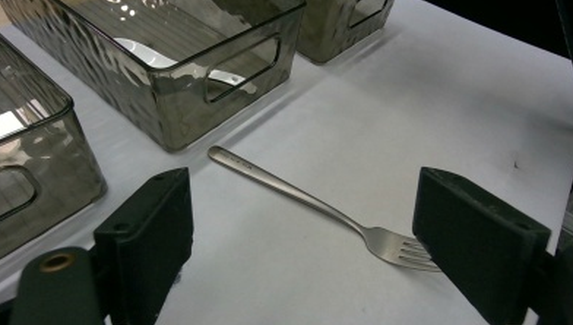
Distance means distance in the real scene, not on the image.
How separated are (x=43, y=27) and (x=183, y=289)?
0.248 m

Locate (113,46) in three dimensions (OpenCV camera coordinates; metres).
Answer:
(-0.107, -0.072, 0.193)

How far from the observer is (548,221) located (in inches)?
10.09

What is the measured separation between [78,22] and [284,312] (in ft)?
0.752

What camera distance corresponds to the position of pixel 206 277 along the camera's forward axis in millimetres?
188

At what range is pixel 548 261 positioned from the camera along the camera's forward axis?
6.7 cm

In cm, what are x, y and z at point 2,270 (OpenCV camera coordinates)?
(-15.9, 6.0, 17.2)

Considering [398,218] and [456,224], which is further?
[398,218]

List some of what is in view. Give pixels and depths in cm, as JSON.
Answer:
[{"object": "fork", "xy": [313, 204], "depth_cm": 22.8}]

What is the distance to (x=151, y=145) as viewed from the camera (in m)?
0.242

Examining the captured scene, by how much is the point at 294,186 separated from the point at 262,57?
156mm

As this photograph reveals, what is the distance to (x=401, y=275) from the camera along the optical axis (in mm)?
208

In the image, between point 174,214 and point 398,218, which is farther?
point 398,218

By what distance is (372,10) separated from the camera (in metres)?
0.363

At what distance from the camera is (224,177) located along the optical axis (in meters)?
0.234

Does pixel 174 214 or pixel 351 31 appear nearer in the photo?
pixel 174 214

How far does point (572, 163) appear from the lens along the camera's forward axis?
0.307m

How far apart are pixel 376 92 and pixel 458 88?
0.104 metres
